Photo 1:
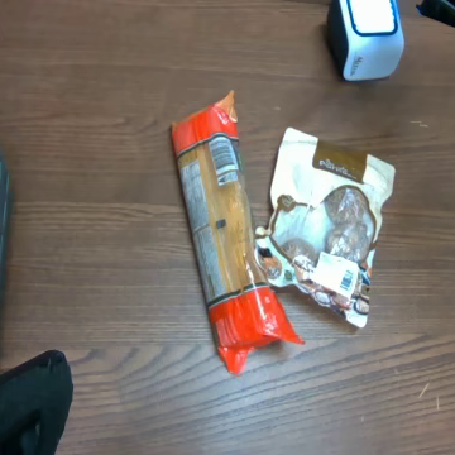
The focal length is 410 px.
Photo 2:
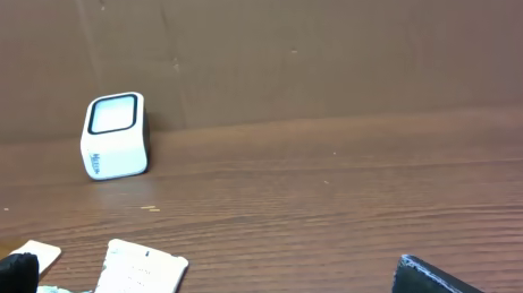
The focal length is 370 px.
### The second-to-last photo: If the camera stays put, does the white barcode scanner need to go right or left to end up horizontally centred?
Left

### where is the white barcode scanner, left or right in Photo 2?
Left

